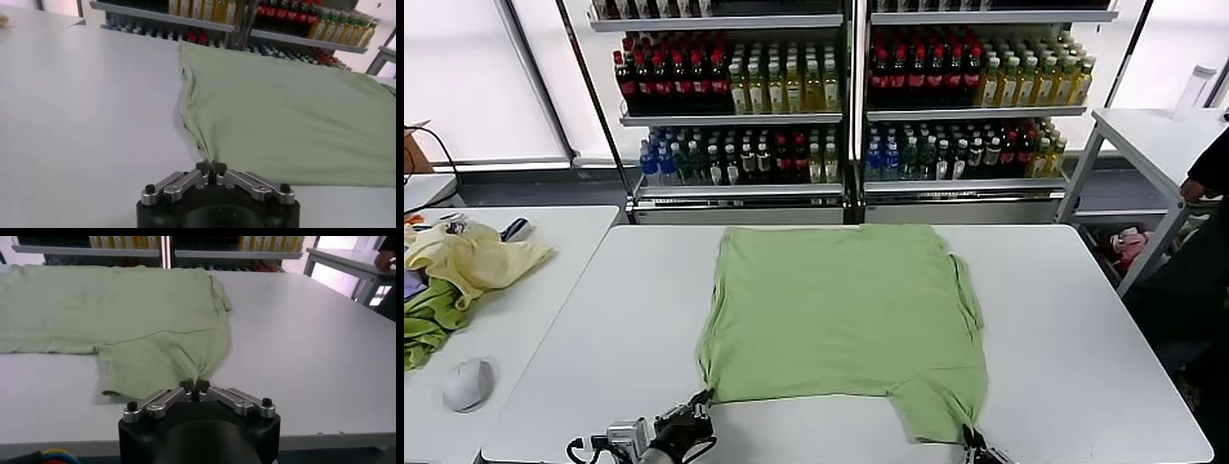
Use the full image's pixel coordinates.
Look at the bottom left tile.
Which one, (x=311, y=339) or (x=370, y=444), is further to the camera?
(x=311, y=339)

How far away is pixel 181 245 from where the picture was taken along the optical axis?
1.332 meters

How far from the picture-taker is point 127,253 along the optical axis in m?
1.306

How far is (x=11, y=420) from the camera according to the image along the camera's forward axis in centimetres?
18.9

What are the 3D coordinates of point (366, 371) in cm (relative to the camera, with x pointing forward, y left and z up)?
(27.7, -22.6, -2.5)

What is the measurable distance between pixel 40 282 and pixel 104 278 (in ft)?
0.484

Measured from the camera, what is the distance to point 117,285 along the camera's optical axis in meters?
0.498

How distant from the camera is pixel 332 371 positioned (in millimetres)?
274

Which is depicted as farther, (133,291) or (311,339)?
(133,291)

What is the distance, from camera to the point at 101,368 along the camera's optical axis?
25.4 cm

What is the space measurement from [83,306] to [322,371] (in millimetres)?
426

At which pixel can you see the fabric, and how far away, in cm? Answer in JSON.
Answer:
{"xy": [155, 328], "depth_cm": 33.5}

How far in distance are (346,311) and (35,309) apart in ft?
2.057

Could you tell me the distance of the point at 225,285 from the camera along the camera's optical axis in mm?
548

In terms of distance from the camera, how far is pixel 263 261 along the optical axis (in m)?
1.642

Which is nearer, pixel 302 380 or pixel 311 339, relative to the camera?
pixel 302 380

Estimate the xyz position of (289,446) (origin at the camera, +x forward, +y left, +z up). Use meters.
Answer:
(0.201, -0.088, -0.092)

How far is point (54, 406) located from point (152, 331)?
0.549 ft
